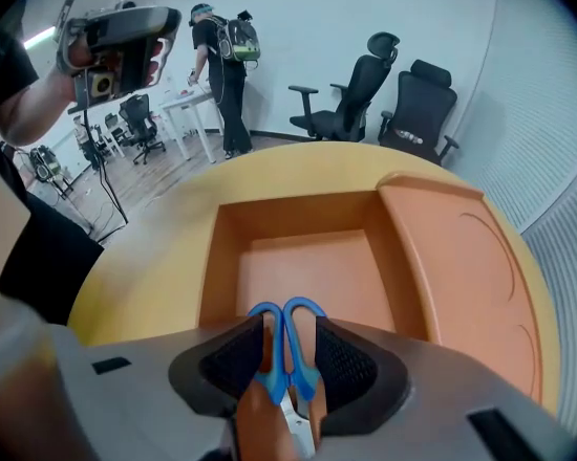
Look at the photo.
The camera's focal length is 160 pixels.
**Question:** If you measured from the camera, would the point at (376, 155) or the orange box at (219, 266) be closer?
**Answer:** The orange box at (219, 266)

